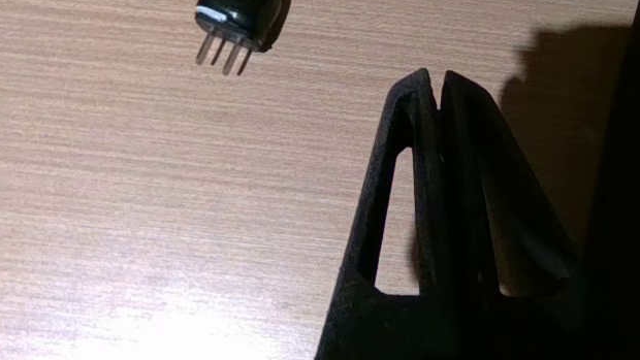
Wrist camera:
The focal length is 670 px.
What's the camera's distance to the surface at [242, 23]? About 30.2 centimetres.
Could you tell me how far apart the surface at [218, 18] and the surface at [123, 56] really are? Looks like 5.6 centimetres.
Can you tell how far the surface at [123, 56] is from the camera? The camera is 32.6 centimetres from the surface at [123, 56].
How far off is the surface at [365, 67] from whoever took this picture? The camera is 32.2 centimetres from the surface at [365, 67].
